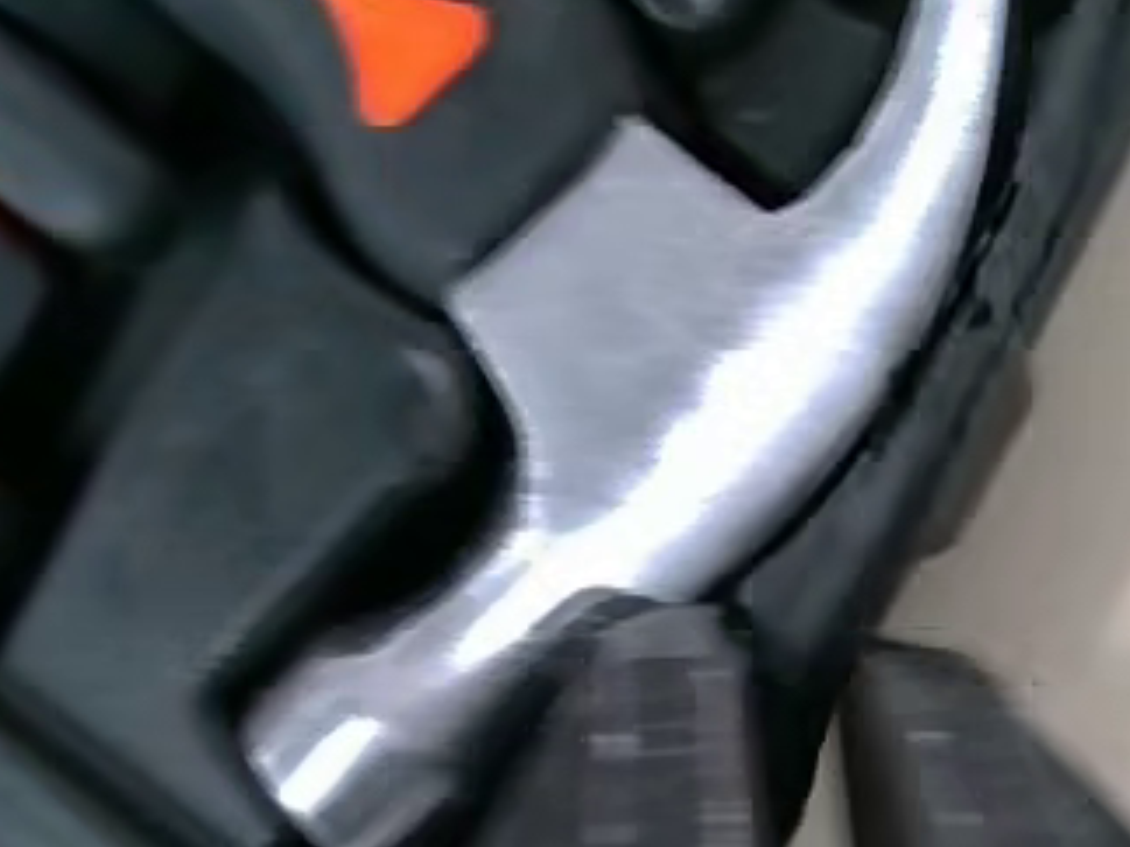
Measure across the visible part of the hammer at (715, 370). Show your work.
True size ≈ 2.5 cm
Edges: (552, 207), (821, 477)
Size in pixels = √((821 − 552)² + (477 − 207)²) = 381 px
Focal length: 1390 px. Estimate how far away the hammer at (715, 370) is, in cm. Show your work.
Depth = focal length × true size / size in pixels = 1390 × 2.5 / 381 = 9.1 cm
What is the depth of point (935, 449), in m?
0.090
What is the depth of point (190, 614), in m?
0.092
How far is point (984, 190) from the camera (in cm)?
9.1
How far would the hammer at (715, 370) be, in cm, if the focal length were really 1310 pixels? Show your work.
Depth = focal length × true size / size in pixels = 1310 × 2.5 / 381 = 8.6 cm
